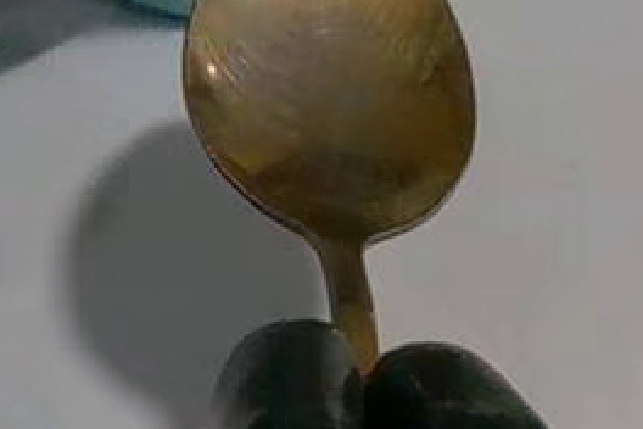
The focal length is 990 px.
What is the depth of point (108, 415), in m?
0.137
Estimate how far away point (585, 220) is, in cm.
16.1
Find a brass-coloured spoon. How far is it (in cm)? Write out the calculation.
Location: (332, 71)
Edges: (245, 194), (460, 35)
Size in pixels = √((460 - 245)² + (194 - 35)²) = 267 px
Actual size ≈ 3.8 cm
Depth = focal length · actual size / size in pixels = 990 · 3.8 / 267 = 14.1 cm
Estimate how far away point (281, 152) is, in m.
0.129
